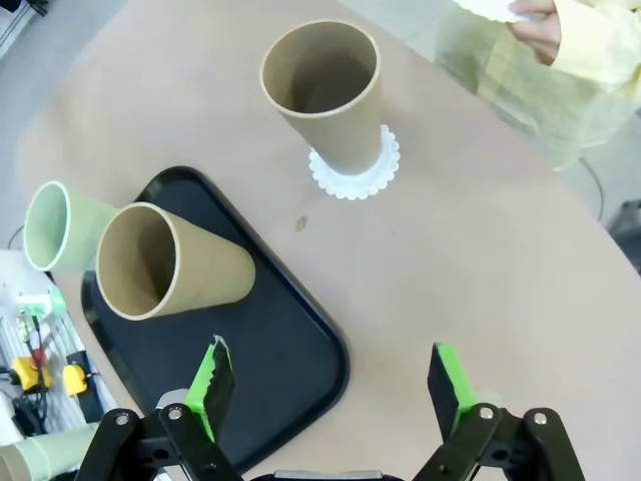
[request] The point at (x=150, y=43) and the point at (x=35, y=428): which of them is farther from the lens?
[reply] Probably the point at (x=35, y=428).
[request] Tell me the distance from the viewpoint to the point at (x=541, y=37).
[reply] The depth is 25.9 cm.
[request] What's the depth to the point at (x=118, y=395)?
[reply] 41.4 cm or so.
